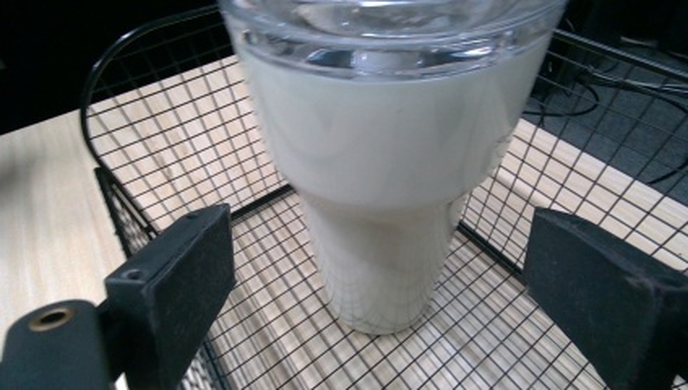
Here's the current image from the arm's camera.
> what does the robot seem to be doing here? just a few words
placing or picking up a tumbler in a wire basket
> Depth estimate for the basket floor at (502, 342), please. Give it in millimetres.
~225 mm
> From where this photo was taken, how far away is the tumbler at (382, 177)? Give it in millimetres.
~103 mm
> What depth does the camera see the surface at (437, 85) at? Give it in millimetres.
~84 mm
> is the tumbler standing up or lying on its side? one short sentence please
it's standing upright.
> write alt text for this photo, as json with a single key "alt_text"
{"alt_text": "a white tumbler with a clear lid in a black wire basket on a light wood surface, with dark gripper fingers on either side"}
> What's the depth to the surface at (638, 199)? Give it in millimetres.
~294 mm
